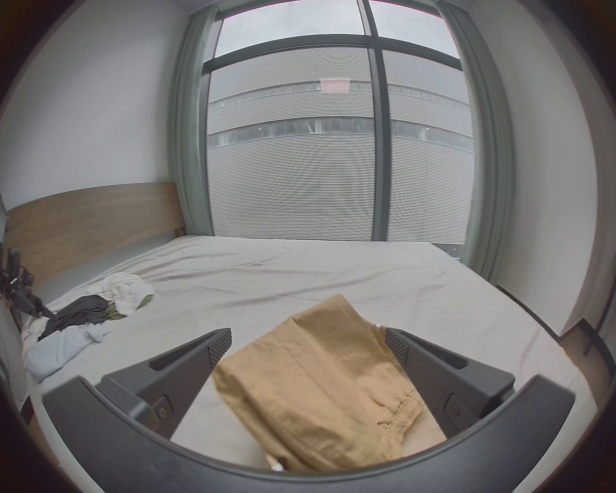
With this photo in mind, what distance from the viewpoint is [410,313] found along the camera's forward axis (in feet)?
1.262

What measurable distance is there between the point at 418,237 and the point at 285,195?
40.04 inches

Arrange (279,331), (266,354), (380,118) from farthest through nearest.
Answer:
(380,118) → (279,331) → (266,354)

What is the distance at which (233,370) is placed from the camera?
14.0 centimetres

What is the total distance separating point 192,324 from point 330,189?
3.641 feet

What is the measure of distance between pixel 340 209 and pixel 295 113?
2.618 ft

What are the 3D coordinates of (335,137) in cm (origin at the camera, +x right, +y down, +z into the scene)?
(20.5, -77.5, 104.6)

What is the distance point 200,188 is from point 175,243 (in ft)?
1.552

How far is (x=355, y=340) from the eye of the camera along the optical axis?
267 millimetres

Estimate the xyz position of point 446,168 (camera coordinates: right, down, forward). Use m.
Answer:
(0.979, -0.550, 0.882)

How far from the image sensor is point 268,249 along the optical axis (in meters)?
0.921

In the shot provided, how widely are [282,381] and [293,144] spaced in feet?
4.268

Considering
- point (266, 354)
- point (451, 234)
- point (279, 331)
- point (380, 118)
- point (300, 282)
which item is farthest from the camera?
point (451, 234)

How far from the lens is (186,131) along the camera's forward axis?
95.1 centimetres

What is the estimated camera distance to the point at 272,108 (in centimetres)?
102.7

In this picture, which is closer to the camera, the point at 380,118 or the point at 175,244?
the point at 380,118

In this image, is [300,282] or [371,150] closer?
[300,282]

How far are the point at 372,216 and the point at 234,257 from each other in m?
0.967

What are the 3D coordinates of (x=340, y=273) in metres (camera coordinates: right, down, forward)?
(0.131, 0.102, 0.632)

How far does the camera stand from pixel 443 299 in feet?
1.380

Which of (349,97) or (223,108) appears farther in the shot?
(223,108)

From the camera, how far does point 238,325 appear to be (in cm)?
36.8

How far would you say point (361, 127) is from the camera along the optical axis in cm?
100.1
